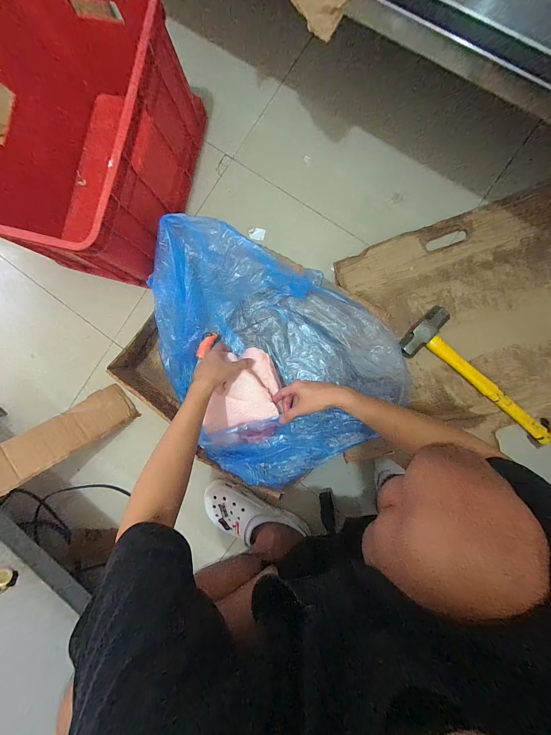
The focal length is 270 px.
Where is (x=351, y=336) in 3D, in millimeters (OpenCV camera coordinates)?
(180, -75, 642)

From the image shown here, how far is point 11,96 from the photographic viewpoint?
1.932 ft

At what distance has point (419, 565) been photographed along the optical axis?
0.24 m

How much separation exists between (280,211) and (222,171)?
7.68 inches

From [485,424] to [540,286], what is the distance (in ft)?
1.12

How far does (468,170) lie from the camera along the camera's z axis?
705 millimetres

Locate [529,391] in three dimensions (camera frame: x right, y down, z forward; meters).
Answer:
(0.574, 0.053, 0.610)

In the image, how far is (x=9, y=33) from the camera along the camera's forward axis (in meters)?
0.56

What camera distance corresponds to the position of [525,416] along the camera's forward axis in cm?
60.4

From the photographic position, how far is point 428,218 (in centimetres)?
66.8

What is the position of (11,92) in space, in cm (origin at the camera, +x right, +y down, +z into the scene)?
(-57.2, -59.7, 58.7)

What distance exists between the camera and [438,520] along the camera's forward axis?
22.6cm

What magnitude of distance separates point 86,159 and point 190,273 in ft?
1.87

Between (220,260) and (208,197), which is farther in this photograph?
(208,197)

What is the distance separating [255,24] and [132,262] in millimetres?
649

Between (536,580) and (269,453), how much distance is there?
1.412ft

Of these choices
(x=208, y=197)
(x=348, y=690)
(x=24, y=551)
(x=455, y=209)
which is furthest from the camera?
(x=208, y=197)

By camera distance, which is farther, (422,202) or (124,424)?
(124,424)

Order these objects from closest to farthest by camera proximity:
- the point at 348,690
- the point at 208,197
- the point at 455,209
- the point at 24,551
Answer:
1. the point at 348,690
2. the point at 24,551
3. the point at 455,209
4. the point at 208,197

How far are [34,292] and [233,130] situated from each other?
71.6 cm

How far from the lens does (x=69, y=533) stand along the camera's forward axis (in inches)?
29.78

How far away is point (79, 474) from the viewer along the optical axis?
773 mm

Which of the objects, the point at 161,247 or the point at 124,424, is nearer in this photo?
the point at 161,247
